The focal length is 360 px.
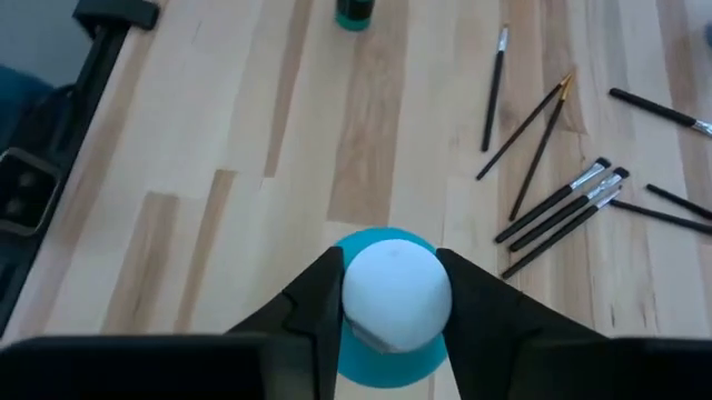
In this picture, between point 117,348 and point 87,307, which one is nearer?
point 117,348

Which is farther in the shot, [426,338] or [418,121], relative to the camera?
[418,121]

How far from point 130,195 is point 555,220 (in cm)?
32.5

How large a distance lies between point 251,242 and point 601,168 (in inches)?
11.67

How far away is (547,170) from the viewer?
0.308m

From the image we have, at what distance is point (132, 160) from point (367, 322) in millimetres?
253

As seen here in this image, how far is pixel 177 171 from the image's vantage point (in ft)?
0.880

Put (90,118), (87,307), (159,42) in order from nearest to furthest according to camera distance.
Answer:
(87,307), (90,118), (159,42)

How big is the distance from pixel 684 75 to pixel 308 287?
0.464 meters

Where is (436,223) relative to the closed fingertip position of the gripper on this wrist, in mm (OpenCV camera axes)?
(52, -1, 172)

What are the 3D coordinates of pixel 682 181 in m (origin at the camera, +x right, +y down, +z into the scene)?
(0.292, -0.017, 0.321)

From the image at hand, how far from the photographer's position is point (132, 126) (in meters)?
0.274

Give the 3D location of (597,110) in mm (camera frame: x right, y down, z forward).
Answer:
(224, -84, 333)

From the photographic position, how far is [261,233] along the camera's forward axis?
10.33 inches

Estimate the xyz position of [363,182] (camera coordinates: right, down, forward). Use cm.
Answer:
(0.6, -1.4, 28.4)

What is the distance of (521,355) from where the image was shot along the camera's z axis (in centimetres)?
5.8

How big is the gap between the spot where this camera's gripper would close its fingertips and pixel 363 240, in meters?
0.013

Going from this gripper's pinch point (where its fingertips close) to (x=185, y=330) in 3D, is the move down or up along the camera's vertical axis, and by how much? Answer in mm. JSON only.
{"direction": "down", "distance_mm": 67}

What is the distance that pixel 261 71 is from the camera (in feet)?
0.992

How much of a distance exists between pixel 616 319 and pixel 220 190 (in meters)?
0.317

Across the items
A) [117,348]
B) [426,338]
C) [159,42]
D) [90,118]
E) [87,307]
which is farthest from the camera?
[159,42]

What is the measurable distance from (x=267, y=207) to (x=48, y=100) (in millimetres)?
167

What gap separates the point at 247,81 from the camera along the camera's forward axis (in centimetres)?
29.8

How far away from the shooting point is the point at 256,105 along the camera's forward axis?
29.3cm

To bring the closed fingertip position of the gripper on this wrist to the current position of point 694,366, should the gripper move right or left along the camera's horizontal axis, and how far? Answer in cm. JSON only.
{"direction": "right", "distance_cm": 2.2}

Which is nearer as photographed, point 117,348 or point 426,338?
point 117,348

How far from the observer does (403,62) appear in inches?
12.70
